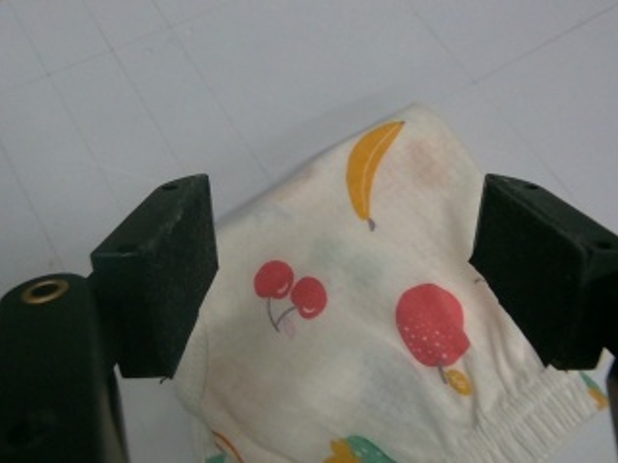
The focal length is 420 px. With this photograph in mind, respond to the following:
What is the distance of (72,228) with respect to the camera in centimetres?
17.3

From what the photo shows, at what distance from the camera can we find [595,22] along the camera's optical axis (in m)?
0.23

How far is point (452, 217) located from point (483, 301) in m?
0.04

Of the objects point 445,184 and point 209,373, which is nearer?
point 209,373

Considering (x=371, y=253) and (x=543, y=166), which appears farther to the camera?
(x=543, y=166)

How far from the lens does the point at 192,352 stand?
0.14 m

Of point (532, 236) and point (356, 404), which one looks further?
point (356, 404)

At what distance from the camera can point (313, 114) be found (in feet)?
0.65

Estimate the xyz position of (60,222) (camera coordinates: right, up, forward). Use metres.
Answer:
(-0.101, 0.004, 0.173)

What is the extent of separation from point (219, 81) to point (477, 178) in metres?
0.13

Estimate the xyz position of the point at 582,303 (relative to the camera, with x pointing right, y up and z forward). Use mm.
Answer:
(50, -13, 75)

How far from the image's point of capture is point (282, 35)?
0.21 meters

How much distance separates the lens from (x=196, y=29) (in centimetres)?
20.9

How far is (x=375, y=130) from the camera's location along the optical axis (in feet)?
0.57

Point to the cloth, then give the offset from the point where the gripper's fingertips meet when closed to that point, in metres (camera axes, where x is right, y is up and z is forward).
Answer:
(369, 319), offset (0.014, -0.038, 0.050)

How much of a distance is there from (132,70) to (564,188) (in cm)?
21.3

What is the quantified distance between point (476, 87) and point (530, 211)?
0.487 feet

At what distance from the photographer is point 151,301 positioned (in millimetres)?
76
